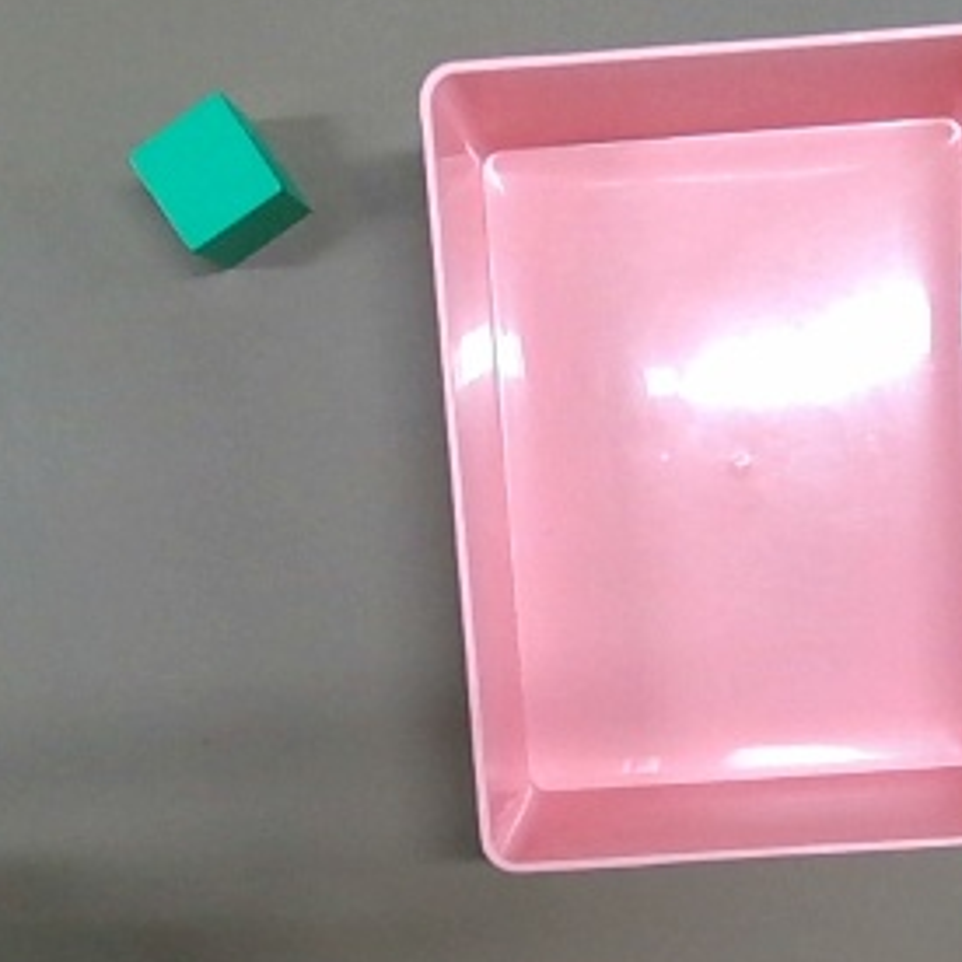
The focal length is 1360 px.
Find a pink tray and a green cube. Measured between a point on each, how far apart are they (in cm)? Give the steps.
Pink tray: pixel (750, 295), depth ≈ 61.5 cm
Green cube: pixel (208, 166), depth ≈ 56.6 cm
Difference in the image plane ≈ 23.5 cm
Depth difference = 61.5 − 56.6 = 4.9 cm
Total distance = √(difference in the image plane² + depth difference²) = √(23.5² + 4.9²) = 24.0 cm
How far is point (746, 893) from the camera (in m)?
0.659
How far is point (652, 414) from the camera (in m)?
0.625
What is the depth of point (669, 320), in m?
0.618
